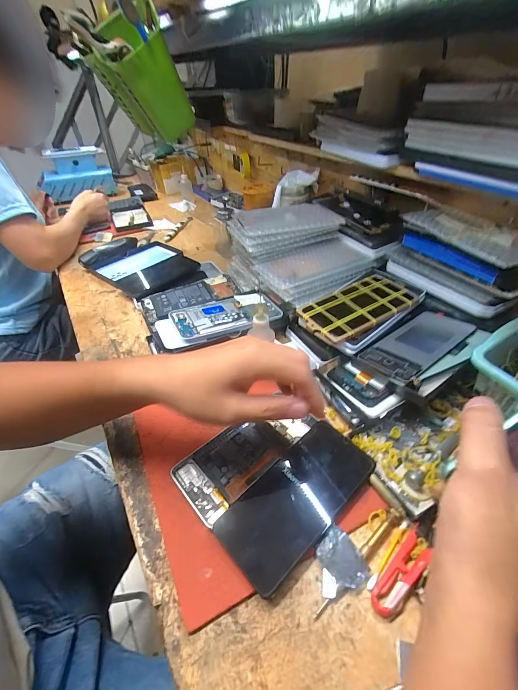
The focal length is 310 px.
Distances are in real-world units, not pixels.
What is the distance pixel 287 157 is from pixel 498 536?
776 mm

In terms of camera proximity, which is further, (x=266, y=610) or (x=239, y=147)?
(x=239, y=147)

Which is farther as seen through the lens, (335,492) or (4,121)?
(4,121)

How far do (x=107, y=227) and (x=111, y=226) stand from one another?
1.0 centimetres

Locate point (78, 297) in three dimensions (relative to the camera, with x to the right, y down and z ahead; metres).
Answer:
(-0.339, -0.090, 0.575)

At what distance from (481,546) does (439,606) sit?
0.132 ft

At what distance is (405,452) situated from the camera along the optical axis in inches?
12.89

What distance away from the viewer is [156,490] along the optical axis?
306 millimetres

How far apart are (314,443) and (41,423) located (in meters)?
0.271

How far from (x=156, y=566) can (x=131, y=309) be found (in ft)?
1.326

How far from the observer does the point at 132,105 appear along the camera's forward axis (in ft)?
1.433

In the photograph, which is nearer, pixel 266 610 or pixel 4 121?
pixel 266 610

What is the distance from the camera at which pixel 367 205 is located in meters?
0.516

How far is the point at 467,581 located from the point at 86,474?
508mm

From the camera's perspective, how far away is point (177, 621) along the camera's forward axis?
23.3 centimetres

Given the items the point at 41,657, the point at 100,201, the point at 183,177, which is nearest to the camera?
the point at 41,657

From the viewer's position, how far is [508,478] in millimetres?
175

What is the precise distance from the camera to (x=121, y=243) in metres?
0.679

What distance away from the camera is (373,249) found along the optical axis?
0.495 m

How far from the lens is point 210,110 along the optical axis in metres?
0.817

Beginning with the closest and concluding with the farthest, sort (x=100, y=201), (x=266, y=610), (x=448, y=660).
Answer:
(x=448, y=660)
(x=266, y=610)
(x=100, y=201)

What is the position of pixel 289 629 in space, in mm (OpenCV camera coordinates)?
(22, 213, 229)

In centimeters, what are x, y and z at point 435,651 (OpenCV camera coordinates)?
(9.2, 16.0, 16.0)
